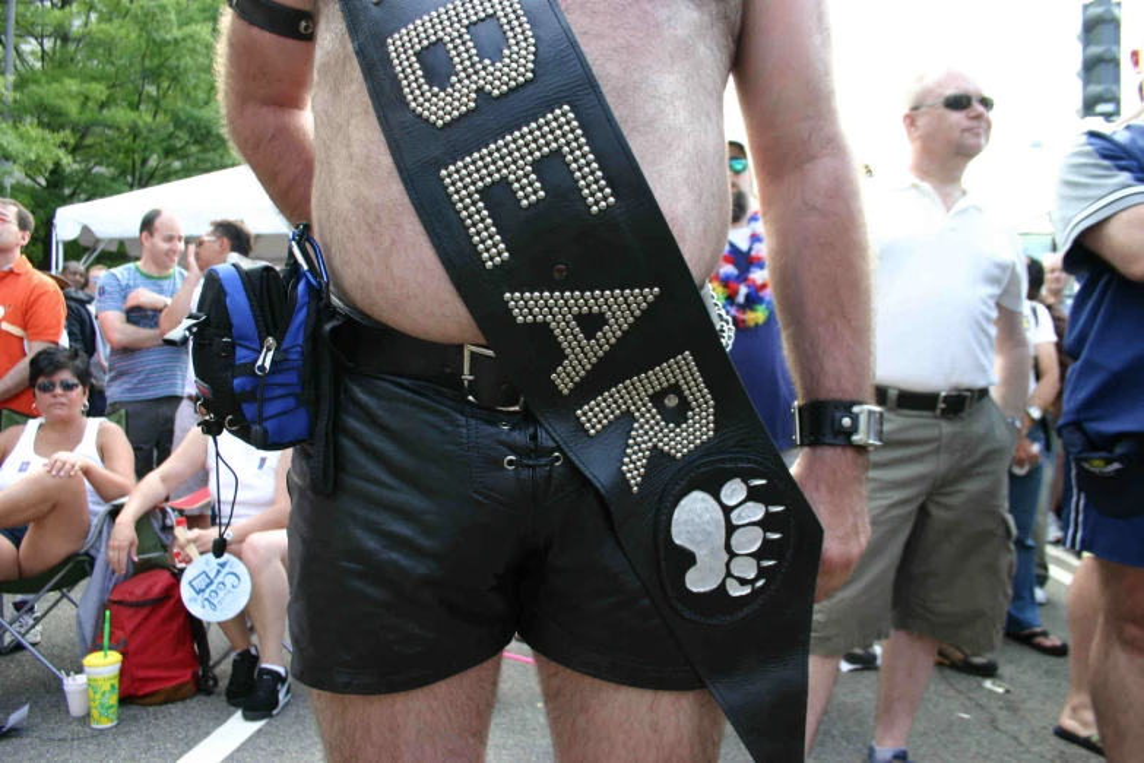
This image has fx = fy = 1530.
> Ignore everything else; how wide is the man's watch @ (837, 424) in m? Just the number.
0.04
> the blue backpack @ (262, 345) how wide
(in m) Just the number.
0.13
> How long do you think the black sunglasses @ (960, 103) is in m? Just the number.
0.14
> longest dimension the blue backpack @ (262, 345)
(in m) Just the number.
0.22
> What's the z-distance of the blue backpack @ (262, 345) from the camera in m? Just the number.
1.49
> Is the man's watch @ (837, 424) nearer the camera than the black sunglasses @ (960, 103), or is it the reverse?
man's watch
